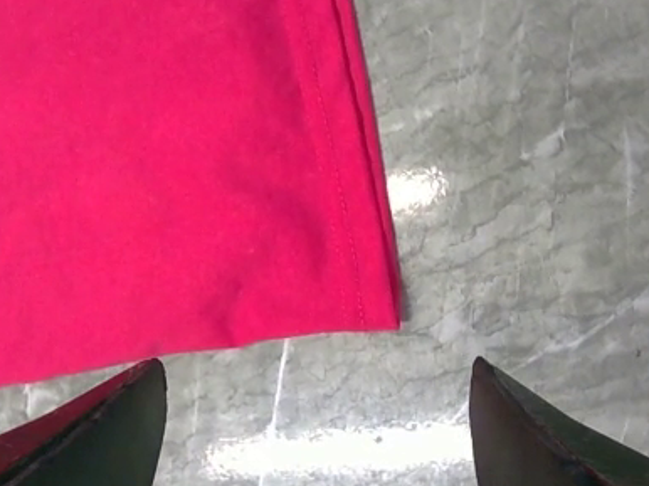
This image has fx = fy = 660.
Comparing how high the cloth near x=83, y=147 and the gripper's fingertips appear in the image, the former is higher.
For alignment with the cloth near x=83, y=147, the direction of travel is left.
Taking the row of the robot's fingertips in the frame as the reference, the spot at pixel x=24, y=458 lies below it.
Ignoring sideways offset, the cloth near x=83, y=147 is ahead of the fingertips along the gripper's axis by 17.2 cm.
